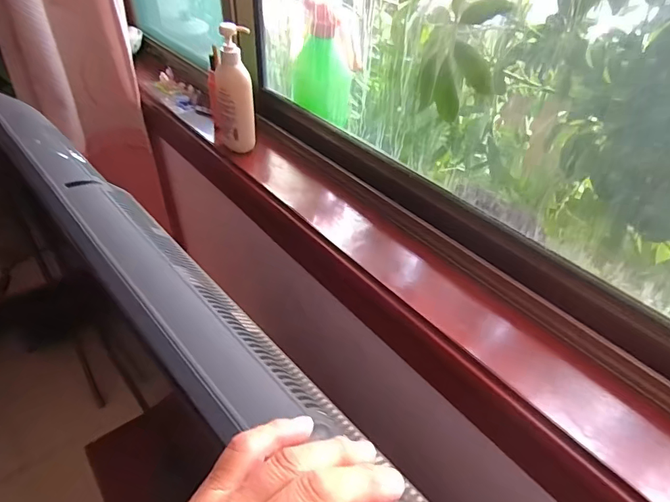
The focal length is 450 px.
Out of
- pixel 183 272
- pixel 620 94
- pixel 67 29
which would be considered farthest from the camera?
pixel 67 29

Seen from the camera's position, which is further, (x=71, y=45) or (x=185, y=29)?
(x=185, y=29)

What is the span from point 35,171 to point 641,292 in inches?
24.57

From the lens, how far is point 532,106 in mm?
878

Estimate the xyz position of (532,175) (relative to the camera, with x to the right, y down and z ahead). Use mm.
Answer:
(367, -141, 839)

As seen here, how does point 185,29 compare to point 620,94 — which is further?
point 185,29

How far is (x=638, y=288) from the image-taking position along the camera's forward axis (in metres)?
0.481

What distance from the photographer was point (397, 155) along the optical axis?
69.5cm

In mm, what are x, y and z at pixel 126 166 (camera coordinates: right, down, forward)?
(-508, -206, 1101)

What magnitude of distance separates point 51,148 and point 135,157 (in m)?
0.659

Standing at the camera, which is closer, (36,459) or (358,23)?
(358,23)

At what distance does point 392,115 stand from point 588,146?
28.3 cm

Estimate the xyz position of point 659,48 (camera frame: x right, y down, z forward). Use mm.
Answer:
(398, -248, 553)

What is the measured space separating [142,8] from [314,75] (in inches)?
24.85

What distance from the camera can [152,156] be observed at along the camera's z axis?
1.113m

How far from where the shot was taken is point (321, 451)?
0.688ft

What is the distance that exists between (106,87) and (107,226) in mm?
774

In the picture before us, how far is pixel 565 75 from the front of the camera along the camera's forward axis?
2.341ft

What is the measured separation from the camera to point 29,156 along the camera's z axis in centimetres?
45.1

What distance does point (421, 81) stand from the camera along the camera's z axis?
24.20 inches

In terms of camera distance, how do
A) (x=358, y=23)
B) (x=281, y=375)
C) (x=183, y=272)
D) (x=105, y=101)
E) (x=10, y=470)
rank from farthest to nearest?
(x=10, y=470)
(x=105, y=101)
(x=358, y=23)
(x=183, y=272)
(x=281, y=375)

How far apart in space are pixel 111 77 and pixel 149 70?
165 mm

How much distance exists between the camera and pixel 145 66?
114.4 cm
